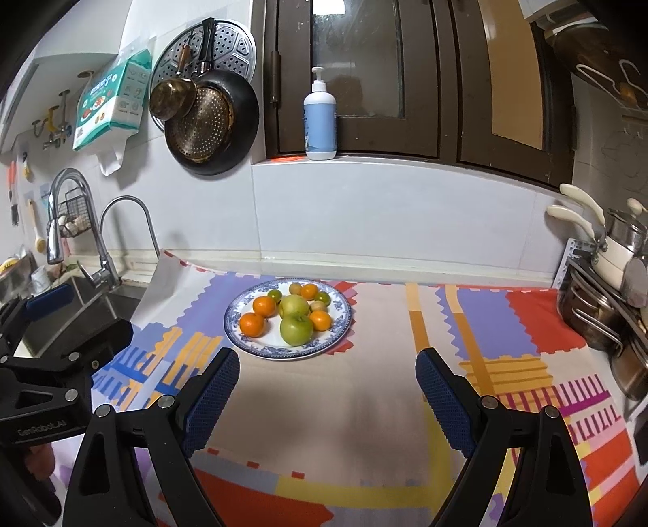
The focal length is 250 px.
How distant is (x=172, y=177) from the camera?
1.505 ft

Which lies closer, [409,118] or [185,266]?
[409,118]

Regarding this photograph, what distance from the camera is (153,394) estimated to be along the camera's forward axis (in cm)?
26.3

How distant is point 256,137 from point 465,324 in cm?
53.0

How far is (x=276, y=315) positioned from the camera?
1.390ft

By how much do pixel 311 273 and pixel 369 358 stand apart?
23.4cm

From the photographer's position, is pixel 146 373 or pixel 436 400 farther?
pixel 146 373

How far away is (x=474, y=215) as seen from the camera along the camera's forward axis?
0.414 meters

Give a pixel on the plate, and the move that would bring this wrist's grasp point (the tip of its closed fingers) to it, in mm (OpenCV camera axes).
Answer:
(342, 324), offset (23, 36, 260)

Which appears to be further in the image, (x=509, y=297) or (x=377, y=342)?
(x=509, y=297)

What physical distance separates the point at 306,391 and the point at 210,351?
0.167 meters

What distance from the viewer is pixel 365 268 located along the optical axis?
0.492 m

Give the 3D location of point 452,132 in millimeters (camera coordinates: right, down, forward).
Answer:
(252, -296, 395)

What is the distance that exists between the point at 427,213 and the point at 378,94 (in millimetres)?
267

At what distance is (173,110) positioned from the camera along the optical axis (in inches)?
12.23

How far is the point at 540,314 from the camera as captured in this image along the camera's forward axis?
38.6 cm

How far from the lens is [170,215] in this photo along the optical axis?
0.510 m

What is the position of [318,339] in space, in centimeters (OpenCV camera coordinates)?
(-1.4, 9.0, 36.6)
